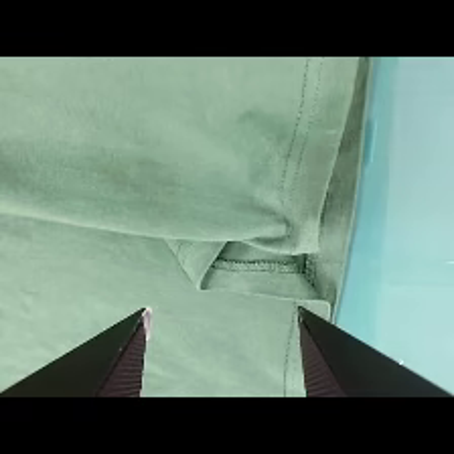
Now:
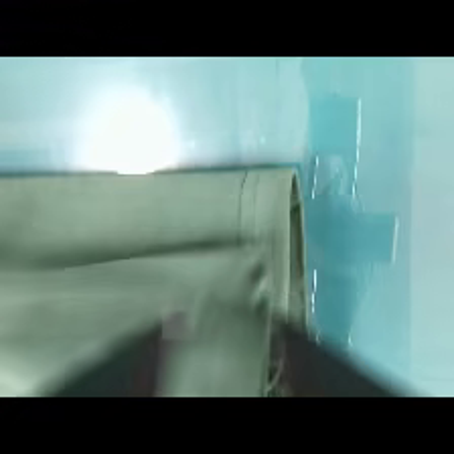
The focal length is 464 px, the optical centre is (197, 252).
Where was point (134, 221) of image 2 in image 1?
[122, 133]
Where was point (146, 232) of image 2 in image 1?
[134, 142]
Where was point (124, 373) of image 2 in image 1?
on the gripper
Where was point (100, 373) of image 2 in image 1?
on the gripper
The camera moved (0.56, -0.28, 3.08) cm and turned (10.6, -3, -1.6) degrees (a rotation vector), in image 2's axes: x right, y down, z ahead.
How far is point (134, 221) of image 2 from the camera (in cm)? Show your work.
In image 1: (122, 133)
Lens distortion: small
Corrected for the turn = (122, 133) rotated by (-10.6, 3, 1.6) degrees = (151, 220)
Shift in x = 151 − 134 = 17 px
Pixels from centre = 151 − 197 = -46 px
Depth = (focal length × move right − pixels from centre × move ahead) / shift = (464 × 0.56 − (-46) × 3.08) / 17 = (259.84 − (-141.68)) / 17 = 401.52 / 17 = 23.6 cm
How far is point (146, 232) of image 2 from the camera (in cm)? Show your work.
In image 1: (134, 142)
Lens distortion: small
Corrected for the turn = (134, 142) rotated by (-10.6, 3, 1.6) degrees = (162, 229)
Shift in x = 162 − 146 = 16 px
Pixels from centre = 162 − 197 = -35 px
Depth = (focal length × move right − pixels from centre × move ahead) / shift = (464 × 0.56 − (-35) × 3.08) / 16 = (259.84 − (-107.8)) / 16 = 367.64 / 16 = 23.0 cm
